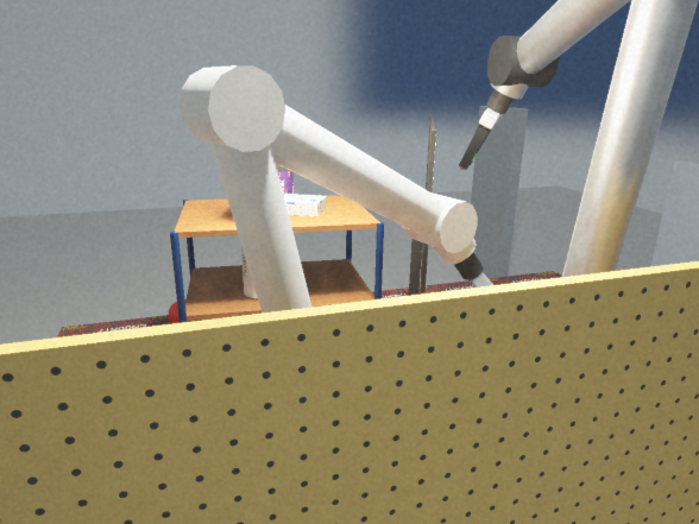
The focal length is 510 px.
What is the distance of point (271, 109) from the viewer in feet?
1.74

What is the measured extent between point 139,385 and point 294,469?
203mm

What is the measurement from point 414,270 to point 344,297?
0.28 m

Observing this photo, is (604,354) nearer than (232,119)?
No

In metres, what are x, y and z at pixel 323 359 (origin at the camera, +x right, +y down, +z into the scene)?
(-0.028, 0.104, 0.540)

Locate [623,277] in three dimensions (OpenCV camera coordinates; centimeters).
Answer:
(34.4, 2.0, 64.1)

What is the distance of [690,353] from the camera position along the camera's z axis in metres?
0.73

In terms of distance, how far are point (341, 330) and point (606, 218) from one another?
548 millimetres

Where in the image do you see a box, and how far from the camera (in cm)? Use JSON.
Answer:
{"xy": [304, 204], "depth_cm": 97.8}

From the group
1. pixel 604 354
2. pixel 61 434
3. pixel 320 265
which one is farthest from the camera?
pixel 320 265

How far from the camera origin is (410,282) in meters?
1.24

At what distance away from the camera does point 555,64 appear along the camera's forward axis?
1137mm

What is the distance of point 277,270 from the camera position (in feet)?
1.99

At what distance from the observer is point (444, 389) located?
0.61 m

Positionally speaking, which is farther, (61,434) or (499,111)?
(499,111)

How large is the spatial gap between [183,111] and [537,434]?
603 millimetres

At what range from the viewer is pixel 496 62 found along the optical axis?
3.829 feet

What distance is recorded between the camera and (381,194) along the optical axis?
0.70 meters
